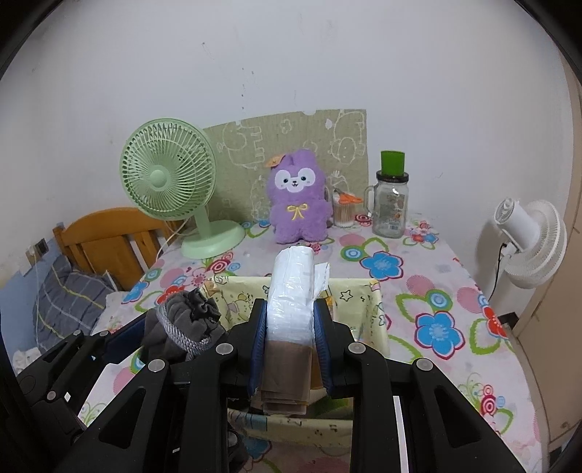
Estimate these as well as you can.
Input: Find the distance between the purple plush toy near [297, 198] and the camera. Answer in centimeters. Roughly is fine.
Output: Approx. 46 cm.
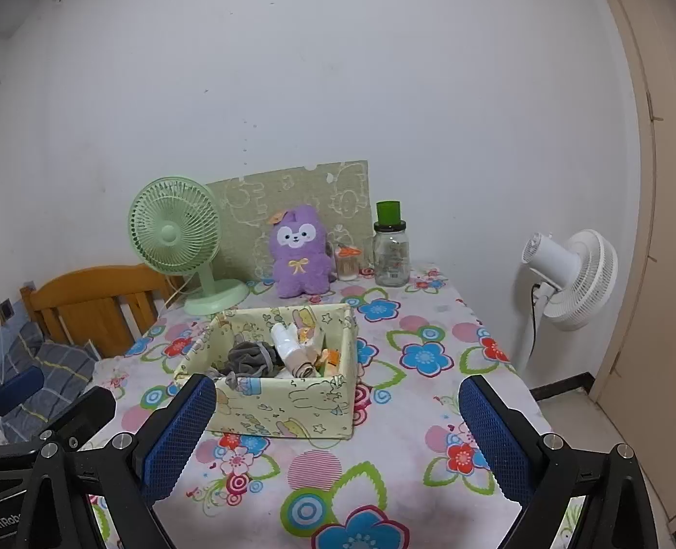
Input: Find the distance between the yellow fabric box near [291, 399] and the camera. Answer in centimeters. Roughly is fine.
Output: Approx. 27 cm.
